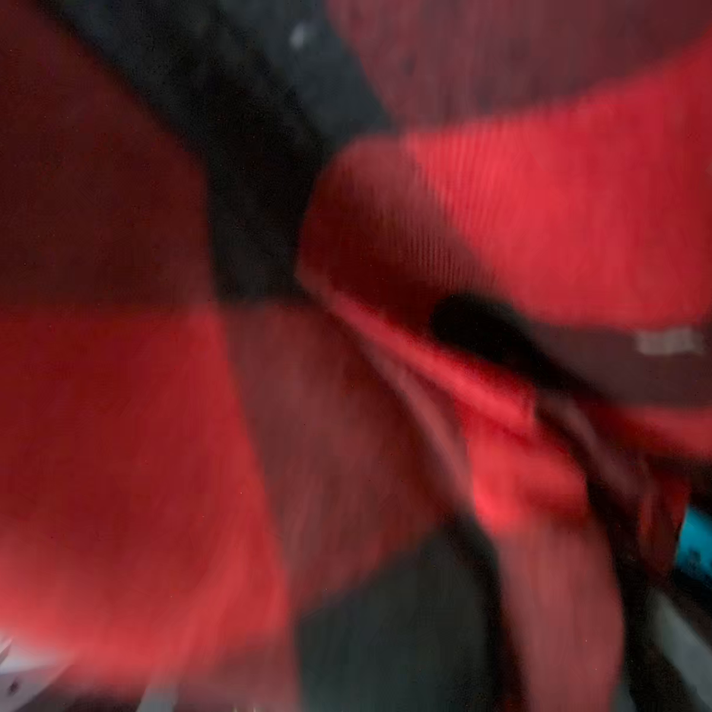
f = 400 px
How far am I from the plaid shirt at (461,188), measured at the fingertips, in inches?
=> Approx. 3 in.
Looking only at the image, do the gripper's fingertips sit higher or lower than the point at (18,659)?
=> Higher.
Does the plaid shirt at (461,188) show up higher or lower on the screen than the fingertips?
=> Higher.
